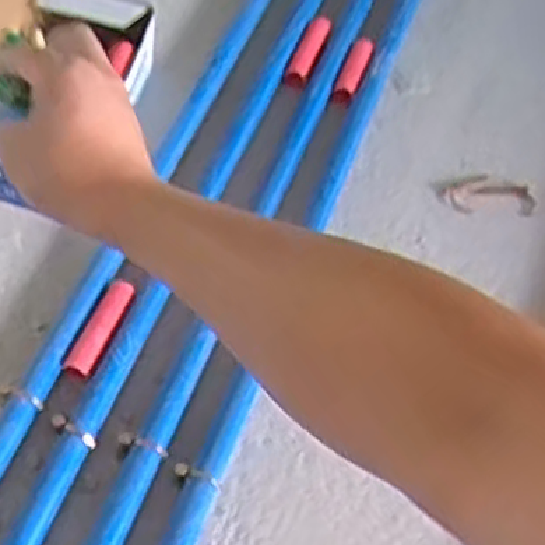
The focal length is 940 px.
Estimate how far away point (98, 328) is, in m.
0.645
